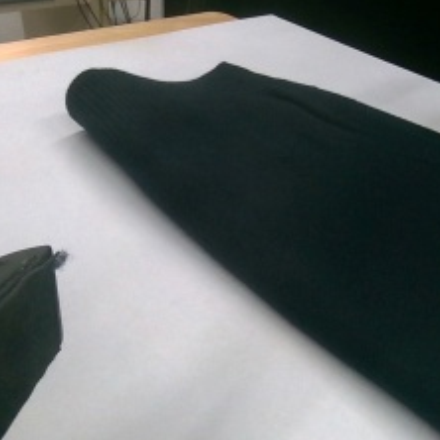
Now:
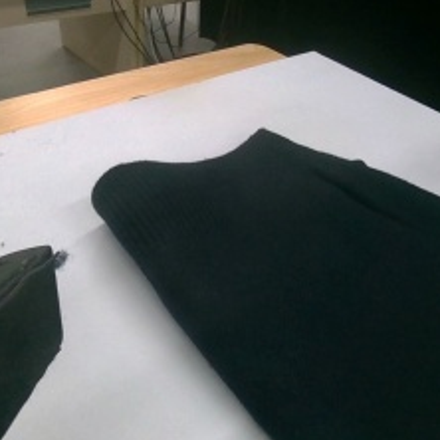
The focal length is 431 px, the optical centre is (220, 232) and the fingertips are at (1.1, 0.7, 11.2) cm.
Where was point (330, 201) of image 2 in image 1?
[292, 115]
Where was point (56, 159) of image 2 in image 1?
[29, 85]
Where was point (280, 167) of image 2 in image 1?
[243, 90]
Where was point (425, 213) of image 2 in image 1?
[373, 121]
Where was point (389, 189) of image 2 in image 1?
[341, 106]
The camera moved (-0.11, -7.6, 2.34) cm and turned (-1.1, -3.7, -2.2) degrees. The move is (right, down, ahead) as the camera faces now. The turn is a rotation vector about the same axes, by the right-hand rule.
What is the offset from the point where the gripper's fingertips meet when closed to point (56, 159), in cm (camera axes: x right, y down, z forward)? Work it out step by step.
In image 1: (29, 85)
Lens distortion: small
With the camera's turn undone = (29, 85) rotated by (1.1, 3.7, 2.2) degrees = (66, 73)
Shift in y = 73 - 159 = -86 px
Pixels from centre = 73 - 232 = -159 px
Depth = (focal length * move down - pixels from centre * move ahead) / shift = (431 * (-7.6) - (-159) * 2.34) / (-86) = (-3275.6 - (-372.06)) / (-86) = -2903.54 / (-86) = 33.8 cm
Right of the camera ~ -13.0 cm
Down from the camera ~ -5.8 cm
Offset = (right, down, depth) - fingertips = (-13.0, -5.8, 33.8) - (1.1, 0.7, 11.2) = (-14.1, -6.5, 22.6) cm
Would closing now pinch that exact spot? no
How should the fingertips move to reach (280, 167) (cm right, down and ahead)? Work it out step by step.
In image 1: (243, 90)
Lens distortion: small
With the camera's turn undone = (243, 90) rotated by (1.1, 3.7, 2.2) degrees = (277, 81)
Shift in y = 81 - 167 = -86 px
Pixels from centre = 81 - 232 = -151 px
Depth = (focal length * move down - pixels from centre * move ahead) / shift = (431 * (-7.6) - (-151) * 2.34) / (-86) = (-3275.6 - (-353.34)) / (-86) = -2922.26 / (-86) = 34.0 cm
Right of the camera = (x - centre x) * depth / focal length = (280 - 220) * 34.0 / 431 = 4.7 cm
Down from the camera = (y - centre y) * depth / focal length = (167 - 232) * 34.0 / 431 = -5.1 cm
Offset = (right, down, depth) - fingertips = (4.7, -5.1, 34.0) - (1.1, 0.7, 11.2) = (3.6, -5.8, 22.8) cm
Would closing now pinch that exact spot? no
